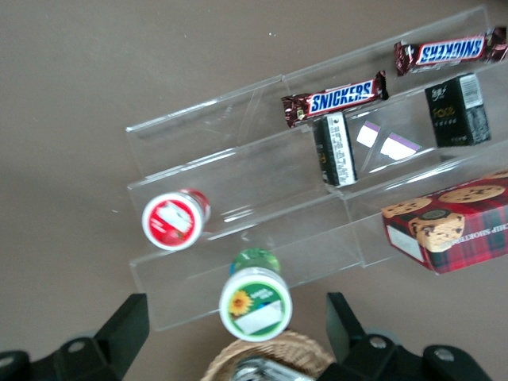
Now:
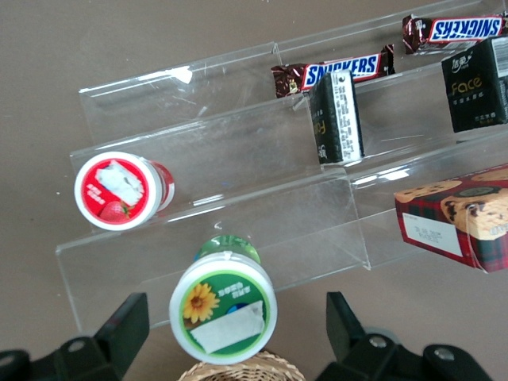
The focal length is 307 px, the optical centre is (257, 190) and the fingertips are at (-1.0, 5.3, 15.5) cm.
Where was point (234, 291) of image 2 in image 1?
[261, 295]
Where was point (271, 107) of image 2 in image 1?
[282, 137]
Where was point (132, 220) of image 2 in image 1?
[185, 242]
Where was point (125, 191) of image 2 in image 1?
[178, 223]
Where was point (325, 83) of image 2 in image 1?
[323, 125]
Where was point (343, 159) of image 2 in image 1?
[340, 183]
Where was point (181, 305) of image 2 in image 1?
[227, 305]
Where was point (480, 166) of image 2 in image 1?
[454, 180]
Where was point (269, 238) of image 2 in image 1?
[285, 247]
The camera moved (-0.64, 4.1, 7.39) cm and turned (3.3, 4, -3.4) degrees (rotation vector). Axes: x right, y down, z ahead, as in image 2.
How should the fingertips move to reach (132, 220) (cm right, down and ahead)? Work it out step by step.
Match in image 1: (185, 242)
Lens distortion: small
Corrected for the turn = (185, 242) rotated by (-3.3, -4, 3.4) degrees = (157, 256)
Shift in y = 256 - 220 = 36 px
Pixels from centre = 256 - 190 = 66 px
Depth = (focal length * move down - pixels from centre * move ahead) / shift = (307 * 4.1 - 66 * 7.39) / 36 = (1258.7 - 487.74) / 36 = 770.96 / 36 = 21.4 cm
Right of the camera = (x - centre x) * depth / focal length = (132 - 257) * 21.4 / 307 = -8.7 cm
Down from the camera = (y - centre y) * depth / focal length = (220 - 190) * 21.4 / 307 = 2.1 cm
From the fingertips = (right, down, depth) - fingertips = (-8.7, 2.1, 21.4) - (-1.0, 5.3, 15.5) = (-7.7, -3.2, 5.9) cm
Between the fingers? no
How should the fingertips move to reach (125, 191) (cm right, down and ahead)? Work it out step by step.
Match in image 1: (178, 223)
Lens distortion: small
Corrected for the turn = (178, 223) rotated by (-3.3, -4, 3.4) degrees = (152, 236)
Shift in y = 236 - 191 = 45 px
Pixels from centre = 236 - 190 = 46 px
Depth = (focal length * move down - pixels from centre * move ahead) / shift = (307 * 4.1 - 46 * 7.39) / 45 = (1258.7 - 339.94) / 45 = 918.76 / 45 = 20.4 cm
Right of the camera = (x - centre x) * depth / focal length = (125 - 257) * 20.4 / 307 = -8.8 cm
Down from the camera = (y - centre y) * depth / focal length = (191 - 190) * 20.4 / 307 = 0.1 cm
From the fingertips = (right, down, depth) - fingertips = (-8.8, 0.1, 20.4) - (-1.0, 5.3, 15.5) = (-7.8, -5.2, 4.9) cm
Between the fingers? no
